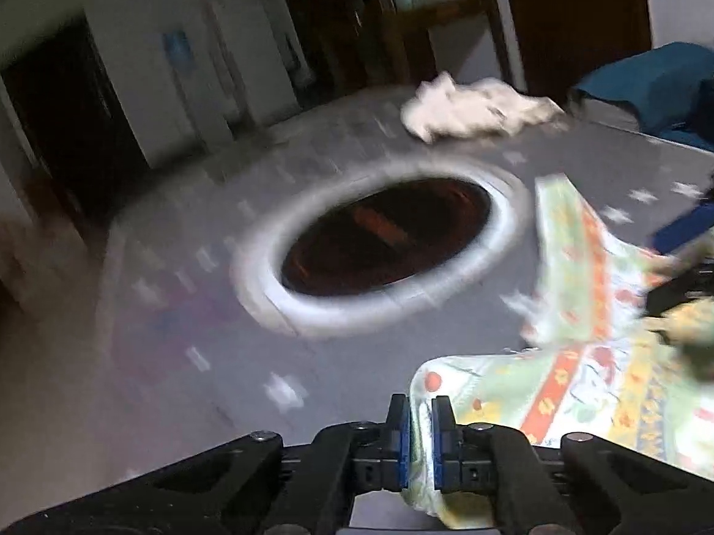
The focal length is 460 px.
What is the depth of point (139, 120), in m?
3.69
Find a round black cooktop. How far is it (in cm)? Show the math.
Position in the image: (381, 239)
Edge pixels: (281, 275), (490, 198)
Apparent size = sqrt((490 - 281)^2 + (275 - 198)^2) = 223 px
True size: about 23.0 cm
Distance = focal length * true size / apparent size = 460 * 23.0 / 223 = 47.4 cm
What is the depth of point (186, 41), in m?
3.58
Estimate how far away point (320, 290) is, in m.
0.41
